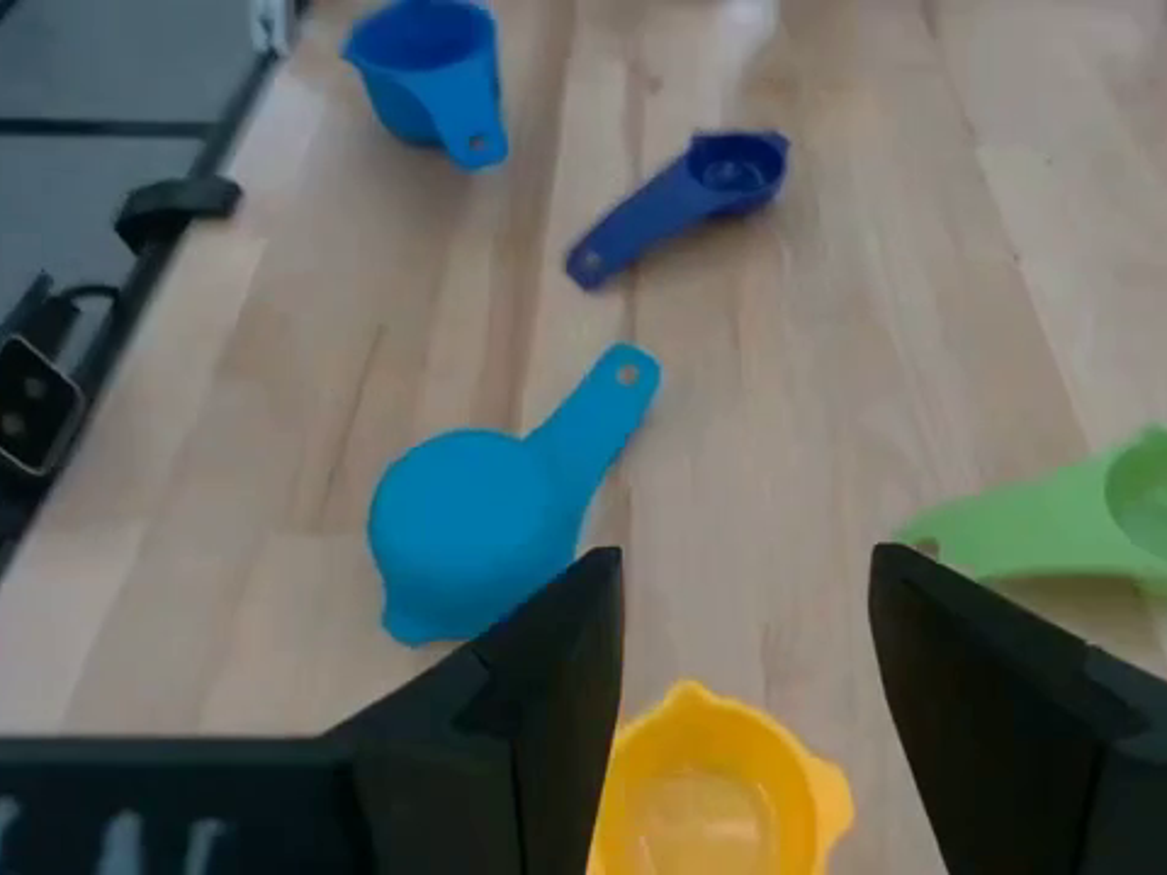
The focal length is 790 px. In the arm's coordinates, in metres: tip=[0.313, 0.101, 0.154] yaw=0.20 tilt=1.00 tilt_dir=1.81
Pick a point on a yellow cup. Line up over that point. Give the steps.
Yellow cup: pixel (725, 803)
Spot straight below the gripper: (729, 814)
Offset right in the image ≈ -0.001 m
Offset up in the image ≈ 0.003 m
Image right, in the arm's axes = (cos(yaw), sin(yaw)) = (cos(0.20), sin(0.20)) = (0.980, 0.199)
Image up, in the arm's axes = (-sin(yaw), cos(yaw)) = (-0.199, 0.980)
Move = offset right · image right + offset up · image up = -0.001 · (0.980, 0.199) + 0.003 · (-0.199, 0.980) = (-0.002, 0.003) m
New position = tip + move = (0.313, 0.101) + (-0.002, 0.003) = (0.311, 0.104) m
Distance to move = √((-0.002)² + 0.003²) = 0.004 m
Lined up before moving (within 0.02 m)? 0.004 < 0.02, so yes
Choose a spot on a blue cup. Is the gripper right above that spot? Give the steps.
Blue cup: pixel (424, 47)
Spot straight below the gripper: (729, 814)
Offset right in the image ≈ -0.152 m
Offset up in the image ≈ 0.385 m
Image right, in the arm's axes = (cos(yaw), sin(yaw)) = (cos(0.20), sin(0.20)) = (0.980, 0.199)
Image up, in the arm's axes = (-sin(yaw), cos(yaw)) = (-0.199, 0.980)
Move = offset right · image right + offset up · image up = -0.152 · (0.980, 0.199) + 0.385 · (-0.199, 0.980) = (-0.226, 0.347) m
New position = tip + move = (0.313, 0.101) + (-0.226, 0.347) = (0.087, 0.448) m
Distance to move = √((-0.226)² + 0.347²) = 0.414 m
Lined up (within 0.02 m)? 0.414 ≥ 0.02, so no
